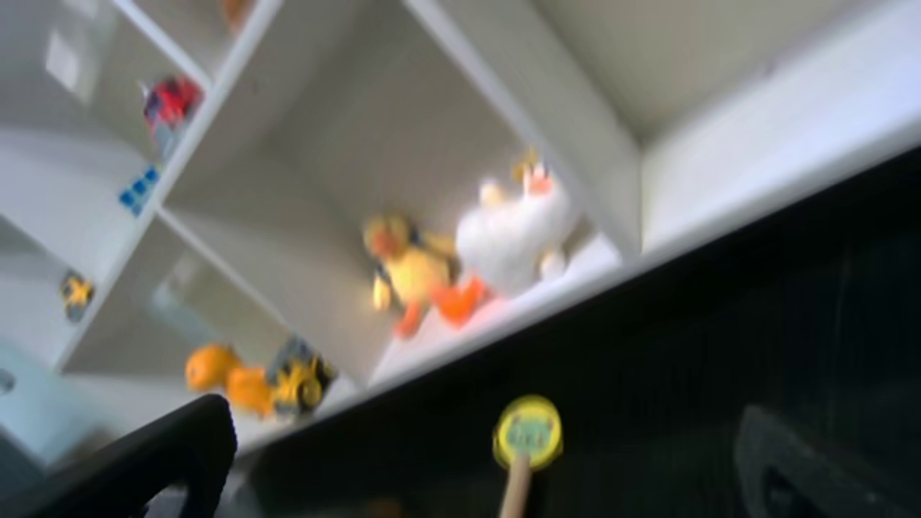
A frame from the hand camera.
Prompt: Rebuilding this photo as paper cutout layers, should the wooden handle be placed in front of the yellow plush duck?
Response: Yes

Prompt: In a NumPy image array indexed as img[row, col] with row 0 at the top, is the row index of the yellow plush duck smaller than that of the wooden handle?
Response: Yes

